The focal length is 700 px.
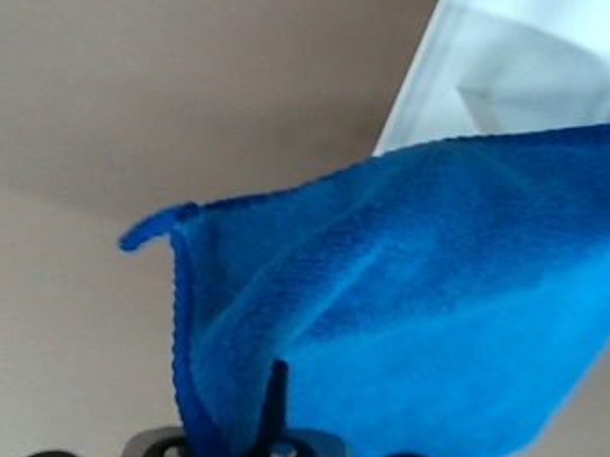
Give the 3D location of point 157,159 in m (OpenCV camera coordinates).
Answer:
(-0.073, -0.035, 0.343)

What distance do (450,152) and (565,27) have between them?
0.441 feet

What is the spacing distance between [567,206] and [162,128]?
0.202 m

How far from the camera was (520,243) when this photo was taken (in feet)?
0.662

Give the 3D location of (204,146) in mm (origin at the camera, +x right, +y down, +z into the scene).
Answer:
(-50, -41, 340)

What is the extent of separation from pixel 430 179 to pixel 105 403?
0.301 meters

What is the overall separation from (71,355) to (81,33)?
0.630ft

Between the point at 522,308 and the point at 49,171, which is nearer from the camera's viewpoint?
the point at 522,308

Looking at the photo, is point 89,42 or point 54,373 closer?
point 89,42

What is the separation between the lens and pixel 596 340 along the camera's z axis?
0.239 m

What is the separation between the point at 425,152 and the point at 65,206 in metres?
0.214

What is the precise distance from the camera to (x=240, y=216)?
173 millimetres

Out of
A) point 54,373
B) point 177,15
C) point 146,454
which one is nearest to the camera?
point 146,454

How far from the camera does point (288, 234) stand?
174 mm

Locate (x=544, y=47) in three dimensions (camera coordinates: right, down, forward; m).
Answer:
(0.108, -0.082, 0.310)

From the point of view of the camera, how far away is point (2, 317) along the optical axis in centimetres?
39.3

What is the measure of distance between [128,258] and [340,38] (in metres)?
0.162

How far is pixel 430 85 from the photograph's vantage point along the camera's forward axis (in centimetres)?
31.8

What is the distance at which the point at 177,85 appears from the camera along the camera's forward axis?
32.4 centimetres

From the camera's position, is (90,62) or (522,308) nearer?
(522,308)

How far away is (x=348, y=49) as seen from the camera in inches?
12.41

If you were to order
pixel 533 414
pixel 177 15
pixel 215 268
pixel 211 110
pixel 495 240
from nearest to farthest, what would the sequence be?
1. pixel 215 268
2. pixel 495 240
3. pixel 533 414
4. pixel 177 15
5. pixel 211 110

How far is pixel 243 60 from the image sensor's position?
318 millimetres
